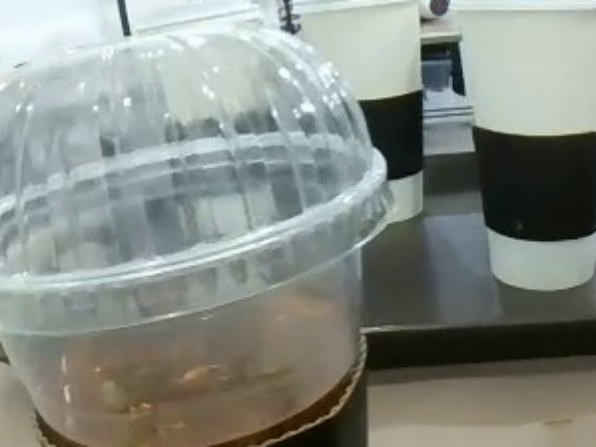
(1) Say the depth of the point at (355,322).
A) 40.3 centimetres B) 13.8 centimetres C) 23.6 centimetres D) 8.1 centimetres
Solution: B)
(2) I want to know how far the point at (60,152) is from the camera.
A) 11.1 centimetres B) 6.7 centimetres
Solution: A)
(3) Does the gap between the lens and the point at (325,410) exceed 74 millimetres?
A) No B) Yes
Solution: B)
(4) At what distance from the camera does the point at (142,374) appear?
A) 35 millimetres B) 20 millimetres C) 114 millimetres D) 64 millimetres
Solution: C)
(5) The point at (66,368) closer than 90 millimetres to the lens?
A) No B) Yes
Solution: A)
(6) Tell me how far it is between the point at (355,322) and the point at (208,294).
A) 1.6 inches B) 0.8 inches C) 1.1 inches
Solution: A)
